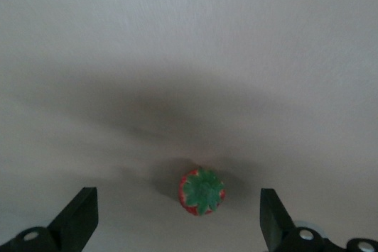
Looking at the image, does the berry located at <201, 191> sit to the right of the end effector? Yes
Along the viewing direction, how far away is the berry located at <201, 191>? Use cm. I'd estimate 18.7 cm.
